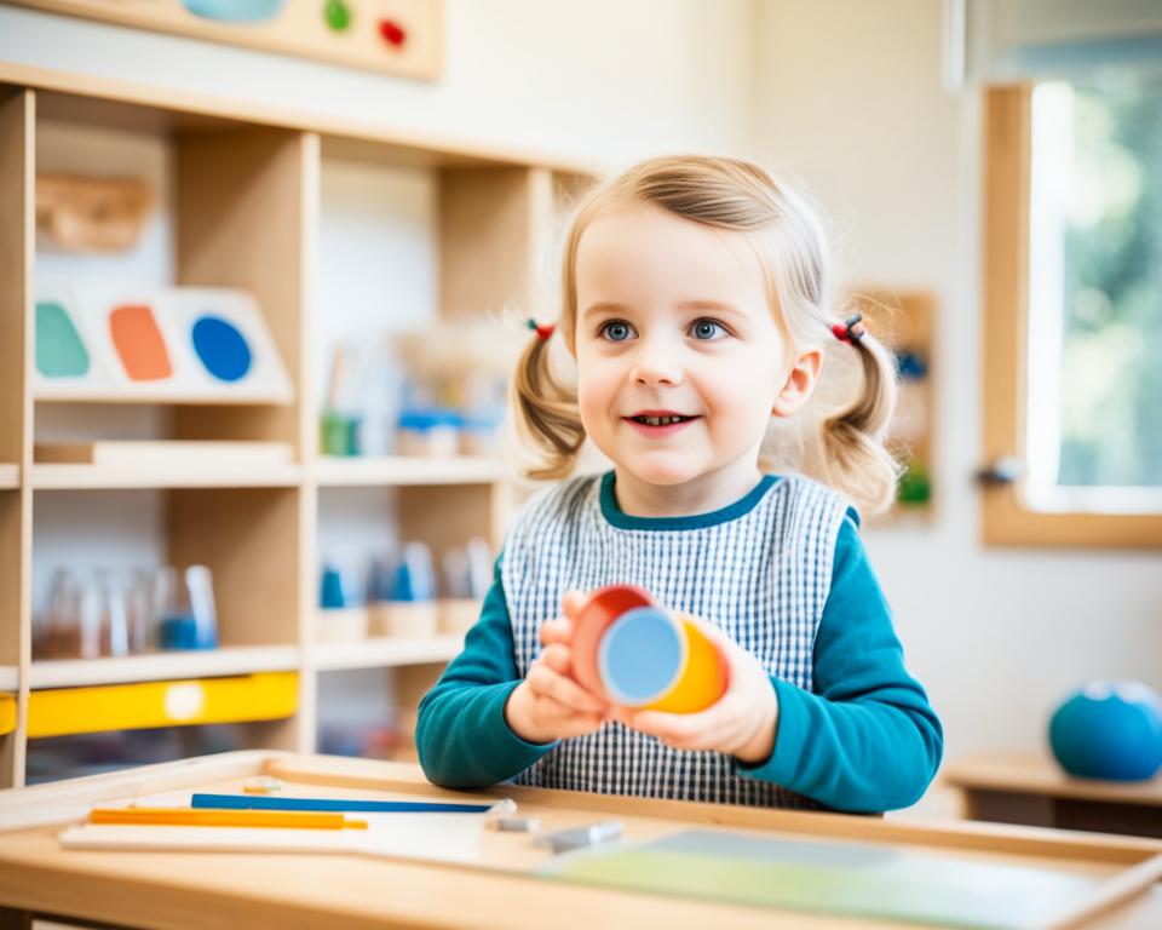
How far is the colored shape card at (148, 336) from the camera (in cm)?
241.8
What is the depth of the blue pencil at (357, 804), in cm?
105.7
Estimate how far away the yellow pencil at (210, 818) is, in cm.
99.6
